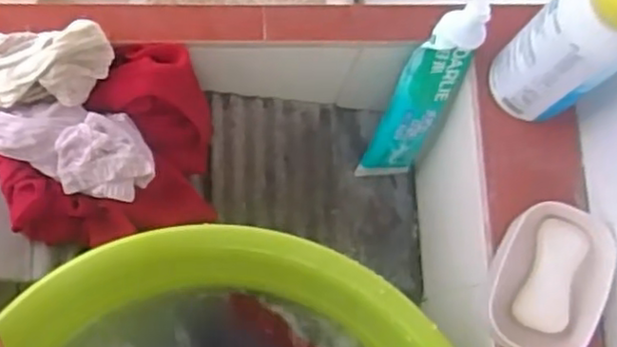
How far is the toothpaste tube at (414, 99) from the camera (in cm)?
61.1
